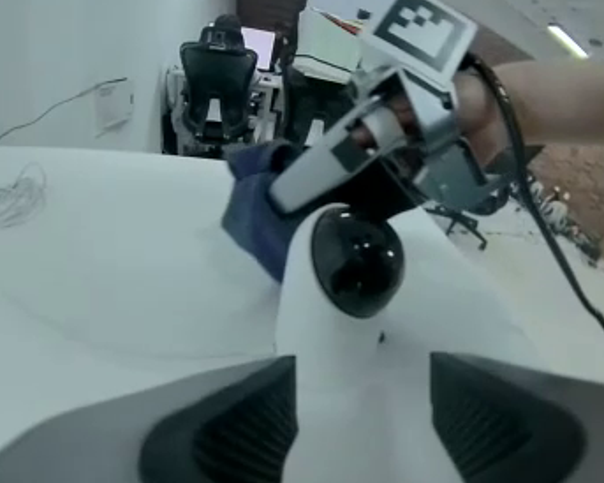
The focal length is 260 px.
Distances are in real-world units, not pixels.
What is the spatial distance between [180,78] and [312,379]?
240.5 centimetres

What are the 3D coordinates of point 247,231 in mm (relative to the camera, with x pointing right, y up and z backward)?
(-38, 7, -184)

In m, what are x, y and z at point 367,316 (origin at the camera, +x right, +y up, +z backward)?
(0.033, -0.040, -0.133)

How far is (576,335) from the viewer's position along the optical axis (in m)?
1.114

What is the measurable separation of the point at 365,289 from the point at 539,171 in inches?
211.12

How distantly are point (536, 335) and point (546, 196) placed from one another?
299.6 cm

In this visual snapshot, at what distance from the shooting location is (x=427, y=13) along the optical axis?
12.7 centimetres

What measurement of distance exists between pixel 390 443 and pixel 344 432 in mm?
29

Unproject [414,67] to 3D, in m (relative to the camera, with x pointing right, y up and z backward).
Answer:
(0.066, 0.108, -0.134)

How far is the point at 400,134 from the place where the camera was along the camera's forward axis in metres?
0.161

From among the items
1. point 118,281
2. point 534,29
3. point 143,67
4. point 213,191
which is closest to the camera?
point 118,281

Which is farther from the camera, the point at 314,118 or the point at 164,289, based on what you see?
the point at 314,118

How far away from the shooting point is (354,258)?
0.409ft

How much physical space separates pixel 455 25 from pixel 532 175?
5189mm

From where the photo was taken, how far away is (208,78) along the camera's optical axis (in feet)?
5.174

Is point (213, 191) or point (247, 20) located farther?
point (247, 20)

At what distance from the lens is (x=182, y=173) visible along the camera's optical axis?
0.395 metres

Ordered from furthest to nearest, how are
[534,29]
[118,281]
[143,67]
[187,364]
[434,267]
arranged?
[534,29]
[143,67]
[434,267]
[118,281]
[187,364]

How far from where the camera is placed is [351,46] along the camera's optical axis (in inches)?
41.50

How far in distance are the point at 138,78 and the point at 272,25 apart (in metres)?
4.435

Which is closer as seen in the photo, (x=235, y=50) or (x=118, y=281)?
(x=118, y=281)

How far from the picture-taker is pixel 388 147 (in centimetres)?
16.5

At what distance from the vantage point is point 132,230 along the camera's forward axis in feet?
0.888
